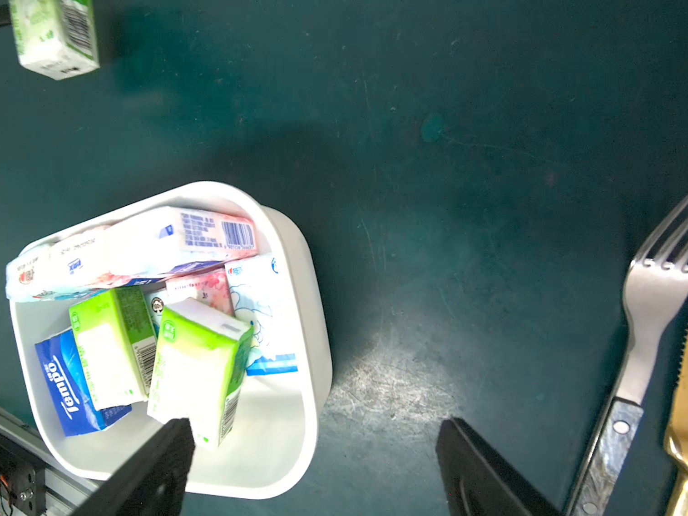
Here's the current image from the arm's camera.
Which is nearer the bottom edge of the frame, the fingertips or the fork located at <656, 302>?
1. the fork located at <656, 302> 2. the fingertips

2

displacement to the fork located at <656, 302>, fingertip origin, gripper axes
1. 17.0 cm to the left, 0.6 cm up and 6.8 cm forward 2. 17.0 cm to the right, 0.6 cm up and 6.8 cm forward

2

